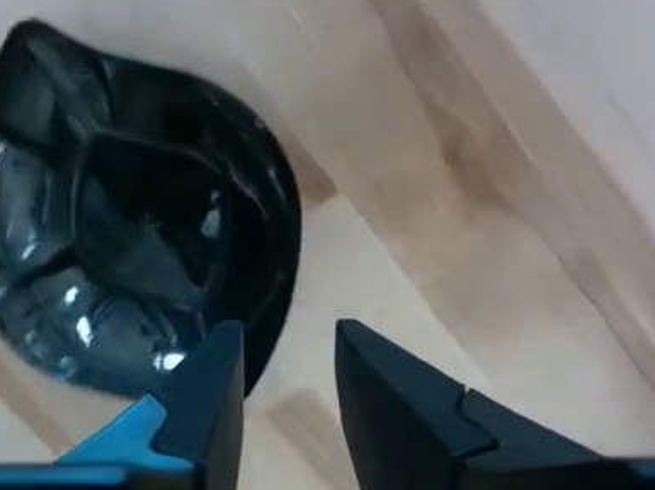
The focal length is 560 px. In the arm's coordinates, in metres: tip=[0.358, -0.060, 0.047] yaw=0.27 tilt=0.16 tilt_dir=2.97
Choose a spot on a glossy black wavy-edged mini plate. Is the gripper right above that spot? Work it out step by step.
Glossy black wavy-edged mini plate: at (125, 233)
Where the gripper would land: (313, 264)
Gap right in the picture ≈ -0.052 m
Gap up in the picture ≈ 0.011 m
Picture right, in the arm's axes = (cos(yaw), sin(yaw)) = (cos(0.27), sin(0.27)) = (0.964, 0.267)
Picture up, in the arm's axes = (-sin(yaw), cos(yaw)) = (-0.267, 0.964)
Move = gap right × picture right + gap up × picture up = -0.052 × (0.964, 0.267) + 0.011 × (-0.267, 0.964) = (-0.053, -0.003) m
New position = tip + move = (0.358, -0.060) + (-0.053, -0.003) = (0.305, -0.063) m
Distance to move = √((-0.053)² + (-0.003)²) = 0.053 m
Lined up (within 0.02 m)? 0.053 ≥ 0.02, so no
